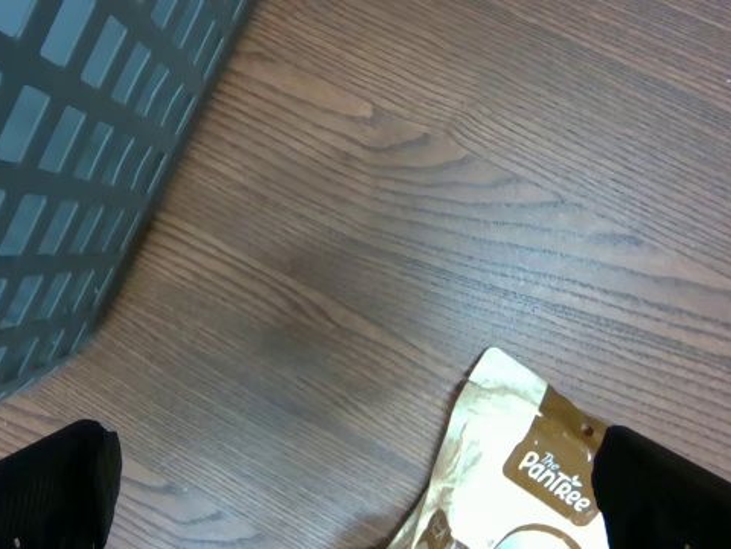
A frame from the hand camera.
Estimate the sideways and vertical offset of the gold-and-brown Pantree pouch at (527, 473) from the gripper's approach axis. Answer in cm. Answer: 10.8 to the right / 16.4 down
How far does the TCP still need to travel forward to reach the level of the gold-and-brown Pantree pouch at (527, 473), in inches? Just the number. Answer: 5.6
